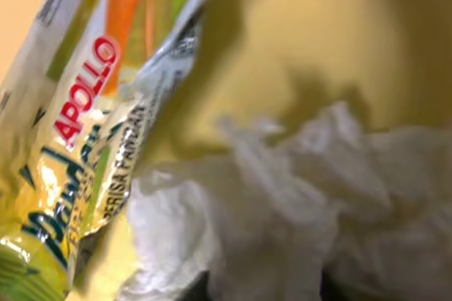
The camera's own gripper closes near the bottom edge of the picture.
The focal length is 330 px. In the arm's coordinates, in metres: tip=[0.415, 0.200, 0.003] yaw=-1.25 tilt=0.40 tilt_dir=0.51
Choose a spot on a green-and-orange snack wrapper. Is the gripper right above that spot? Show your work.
Green-and-orange snack wrapper: at (39, 190)
Where the gripper would land: (254, 298)
Offset right in the image ~ -0.062 m
Offset up in the image ~ 0.031 m
Image right, in the arm's axes = (cos(yaw), sin(yaw)) = (cos(-1.25), sin(-1.25)) = (0.315, -0.949)
Image up, in the arm's axes = (-sin(yaw), cos(yaw)) = (0.949, 0.315)
Move = offset right * image right + offset up * image up = -0.062 * (0.315, -0.949) + 0.031 * (0.949, 0.315) = (0.010, 0.069) m
Goal = tip + move = (0.415, 0.200) + (0.010, 0.069) = (0.425, 0.269) m
Length of the move = sqrt(0.010**2 + 0.069**2) = 0.070 m
Lined up (within 0.02 m)? 0.070 >= 0.02, so no
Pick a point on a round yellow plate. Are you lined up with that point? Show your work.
Round yellow plate: at (418, 56)
Where the gripper would land: (254, 298)
Offset right in the image ~ 0.042 m
Offset up in the image ~ 0.066 m
Image right, in the arm's axes = (cos(yaw), sin(yaw)) = (cos(-1.25), sin(-1.25)) = (0.315, -0.949)
Image up, in the arm's axes = (-sin(yaw), cos(yaw)) = (0.949, 0.315)
Move = offset right * image right + offset up * image up = 0.042 * (0.315, -0.949) + 0.066 * (0.949, 0.315) = (0.076, -0.019) m
Goal = tip + move = (0.415, 0.200) + (0.076, -0.019) = (0.491, 0.181) m
Length of the move = sqrt(0.076**2 + (-0.019)**2) = 0.078 m
Lined up (within 0.02 m)? 0.078 >= 0.02, so no
